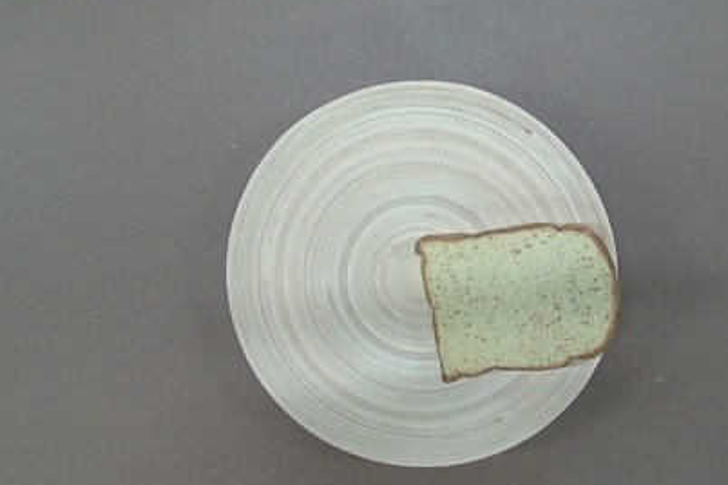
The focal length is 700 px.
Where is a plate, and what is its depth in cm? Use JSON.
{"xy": [395, 163], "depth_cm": 53.2}
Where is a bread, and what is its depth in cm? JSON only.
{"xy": [524, 297], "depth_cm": 52.2}
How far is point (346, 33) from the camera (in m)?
0.537
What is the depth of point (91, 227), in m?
0.583
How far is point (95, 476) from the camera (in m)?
0.628
